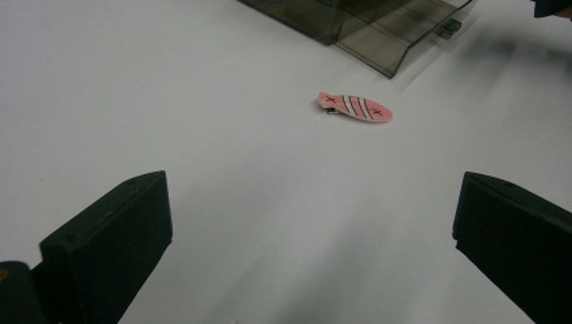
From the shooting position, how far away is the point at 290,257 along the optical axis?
0.474 feet

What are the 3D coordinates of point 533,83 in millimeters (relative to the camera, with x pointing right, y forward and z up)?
(246, 286, 78)

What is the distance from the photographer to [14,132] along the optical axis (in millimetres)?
172

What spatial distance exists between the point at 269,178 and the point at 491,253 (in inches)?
4.68

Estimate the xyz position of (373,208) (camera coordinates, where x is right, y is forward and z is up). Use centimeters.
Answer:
(5.1, 16.8, -2.7)

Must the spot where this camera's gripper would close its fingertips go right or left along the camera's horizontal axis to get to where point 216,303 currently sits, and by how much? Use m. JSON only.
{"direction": "left", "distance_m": 0.040}

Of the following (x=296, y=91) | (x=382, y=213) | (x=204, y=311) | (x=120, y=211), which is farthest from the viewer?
(x=296, y=91)

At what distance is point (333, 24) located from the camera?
0.266 m

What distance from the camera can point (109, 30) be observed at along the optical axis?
0.832 ft

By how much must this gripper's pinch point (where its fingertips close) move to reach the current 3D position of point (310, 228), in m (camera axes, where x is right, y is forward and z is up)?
(0.003, 0.043, -0.029)

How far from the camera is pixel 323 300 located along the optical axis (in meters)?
0.133

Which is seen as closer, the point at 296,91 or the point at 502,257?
the point at 502,257

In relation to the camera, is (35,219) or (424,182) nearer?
(35,219)

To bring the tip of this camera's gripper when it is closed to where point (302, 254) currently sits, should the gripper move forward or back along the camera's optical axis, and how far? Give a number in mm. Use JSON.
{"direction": "forward", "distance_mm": 33}

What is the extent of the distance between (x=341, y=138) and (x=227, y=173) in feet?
0.271

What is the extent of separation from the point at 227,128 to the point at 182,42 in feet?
0.372

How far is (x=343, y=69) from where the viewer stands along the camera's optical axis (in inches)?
10.18

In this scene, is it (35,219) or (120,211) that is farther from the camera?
(35,219)

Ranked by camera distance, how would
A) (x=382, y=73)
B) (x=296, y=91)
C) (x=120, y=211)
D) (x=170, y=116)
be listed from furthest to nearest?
(x=382, y=73) → (x=296, y=91) → (x=170, y=116) → (x=120, y=211)

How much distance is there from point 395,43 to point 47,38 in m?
0.311

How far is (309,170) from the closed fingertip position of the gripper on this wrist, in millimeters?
68

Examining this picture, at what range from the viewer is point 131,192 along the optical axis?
7.3 centimetres

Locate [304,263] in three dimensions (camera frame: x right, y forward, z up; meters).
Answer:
(0.010, 0.143, -0.050)

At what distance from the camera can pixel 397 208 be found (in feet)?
0.559

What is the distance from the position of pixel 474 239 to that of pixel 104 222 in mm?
89

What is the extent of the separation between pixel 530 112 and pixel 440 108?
8.7 cm

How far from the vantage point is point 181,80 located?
0.727 ft
